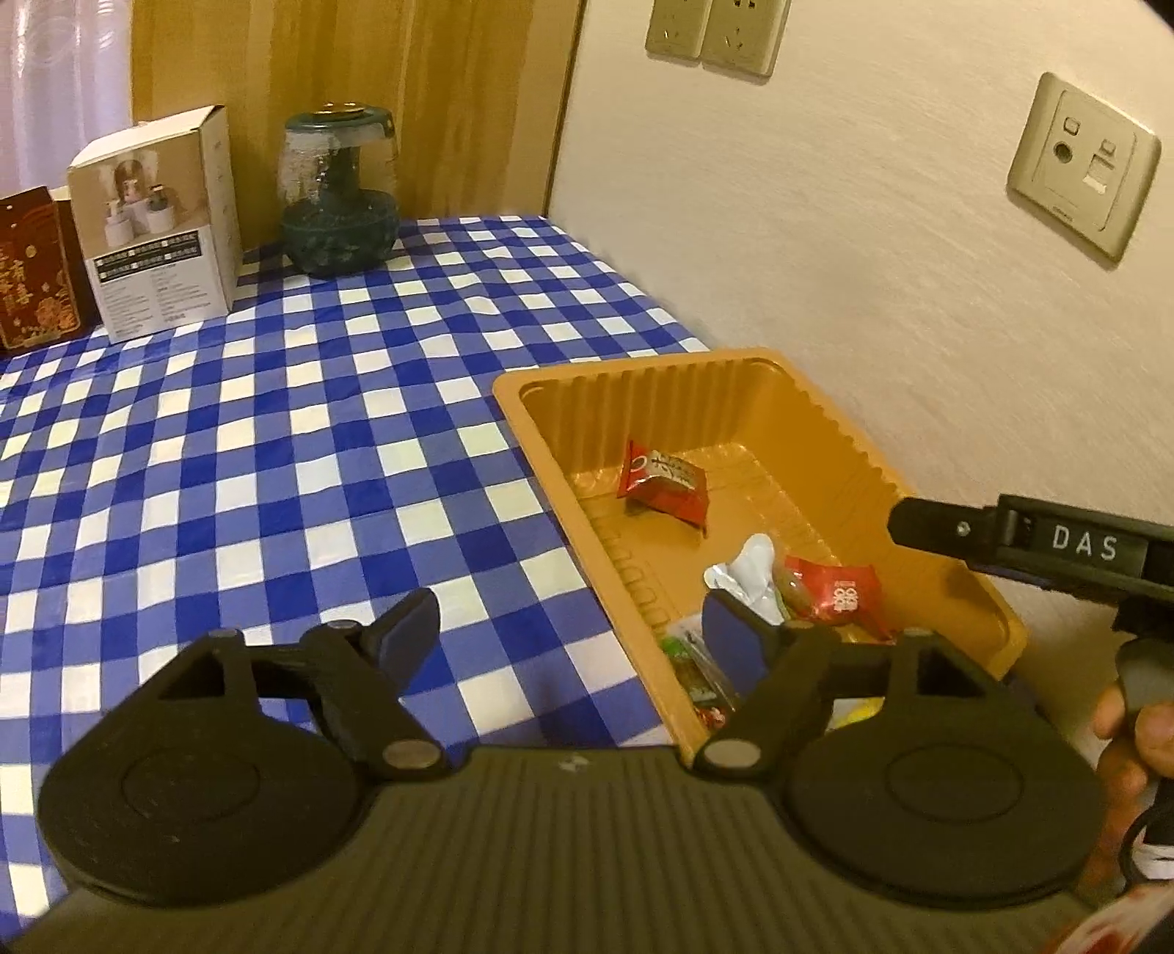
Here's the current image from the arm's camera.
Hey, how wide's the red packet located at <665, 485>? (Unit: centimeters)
3.5
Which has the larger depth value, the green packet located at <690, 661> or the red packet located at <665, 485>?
red packet
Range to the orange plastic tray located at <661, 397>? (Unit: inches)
13.5
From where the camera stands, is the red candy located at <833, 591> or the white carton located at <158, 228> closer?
red candy
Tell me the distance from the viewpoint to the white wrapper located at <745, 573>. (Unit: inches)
10.8
